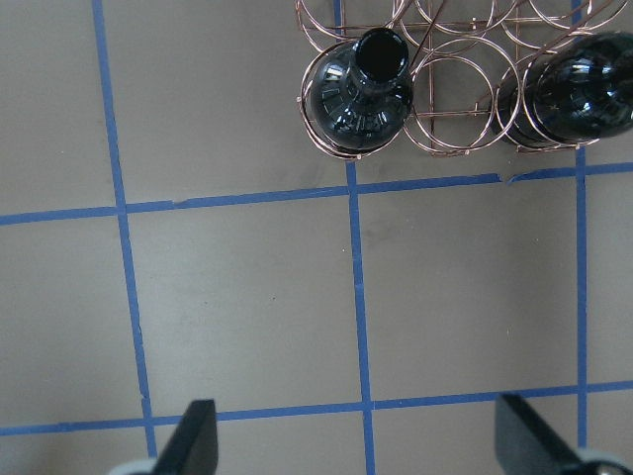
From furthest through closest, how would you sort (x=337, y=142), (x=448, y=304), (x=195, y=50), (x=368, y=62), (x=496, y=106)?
(x=448, y=304)
(x=195, y=50)
(x=496, y=106)
(x=337, y=142)
(x=368, y=62)

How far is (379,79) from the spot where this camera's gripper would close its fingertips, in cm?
14.5

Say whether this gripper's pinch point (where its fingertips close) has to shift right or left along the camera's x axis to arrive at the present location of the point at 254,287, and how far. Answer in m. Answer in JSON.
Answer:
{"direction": "left", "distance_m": 0.084}

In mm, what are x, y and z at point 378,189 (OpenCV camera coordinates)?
(58, -47, 477)

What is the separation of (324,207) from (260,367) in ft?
0.622

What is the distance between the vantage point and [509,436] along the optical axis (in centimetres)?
13.4

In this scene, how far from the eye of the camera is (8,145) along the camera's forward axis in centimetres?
47.4

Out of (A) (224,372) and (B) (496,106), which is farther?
(A) (224,372)

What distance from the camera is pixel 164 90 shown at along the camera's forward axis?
466 mm

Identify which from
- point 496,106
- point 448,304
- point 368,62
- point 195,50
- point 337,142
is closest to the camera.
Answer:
point 368,62

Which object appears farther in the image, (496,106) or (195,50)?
(195,50)

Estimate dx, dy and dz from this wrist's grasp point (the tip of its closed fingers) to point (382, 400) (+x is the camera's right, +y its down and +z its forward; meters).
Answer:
(0.055, 0.123, 0.346)

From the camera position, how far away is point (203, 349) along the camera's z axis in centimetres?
50.0

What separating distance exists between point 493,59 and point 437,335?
29.2 cm

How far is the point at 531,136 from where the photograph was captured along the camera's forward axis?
0.386 m

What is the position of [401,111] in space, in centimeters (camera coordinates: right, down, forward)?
(5.1, -8.0, 29.8)

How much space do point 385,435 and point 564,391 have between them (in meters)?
0.204

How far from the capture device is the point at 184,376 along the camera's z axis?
19.82 inches

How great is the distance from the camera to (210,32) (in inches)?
18.06

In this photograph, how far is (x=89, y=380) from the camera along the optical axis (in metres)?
0.505

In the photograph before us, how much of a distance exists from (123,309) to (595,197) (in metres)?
0.516

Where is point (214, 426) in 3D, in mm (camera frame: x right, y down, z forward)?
(-34, 60, 143)

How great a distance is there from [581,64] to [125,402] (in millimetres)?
534

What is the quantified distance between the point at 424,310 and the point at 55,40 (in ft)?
1.551

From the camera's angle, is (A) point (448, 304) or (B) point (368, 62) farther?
(A) point (448, 304)

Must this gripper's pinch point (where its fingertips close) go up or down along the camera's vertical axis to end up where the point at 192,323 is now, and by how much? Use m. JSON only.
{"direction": "down", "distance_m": 0.036}

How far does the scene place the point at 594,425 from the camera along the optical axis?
50.7 centimetres
